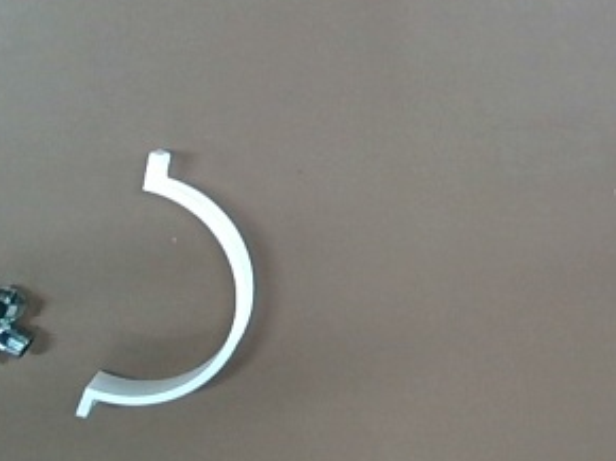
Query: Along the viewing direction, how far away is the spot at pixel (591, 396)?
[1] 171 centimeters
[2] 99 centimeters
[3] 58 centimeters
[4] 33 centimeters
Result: 3
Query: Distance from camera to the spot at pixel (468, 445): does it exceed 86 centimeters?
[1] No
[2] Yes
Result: 1
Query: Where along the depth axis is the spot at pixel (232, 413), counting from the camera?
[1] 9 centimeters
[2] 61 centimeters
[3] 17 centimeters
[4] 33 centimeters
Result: 2
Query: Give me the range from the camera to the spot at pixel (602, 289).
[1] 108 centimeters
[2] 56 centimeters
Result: 2
